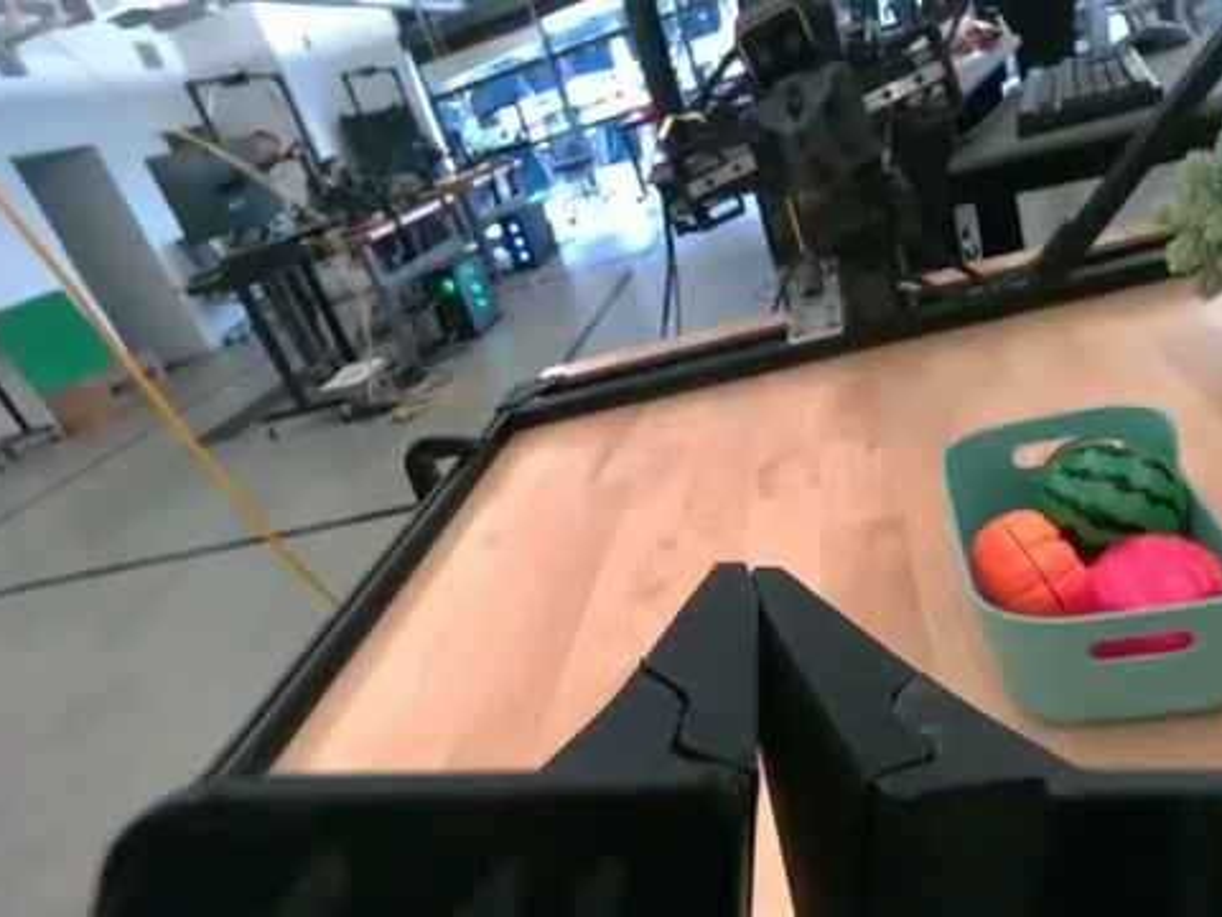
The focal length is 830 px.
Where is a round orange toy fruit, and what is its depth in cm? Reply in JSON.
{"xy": [1024, 559], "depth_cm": 33.4}
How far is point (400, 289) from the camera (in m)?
4.681
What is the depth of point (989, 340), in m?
0.659
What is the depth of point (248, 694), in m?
2.177
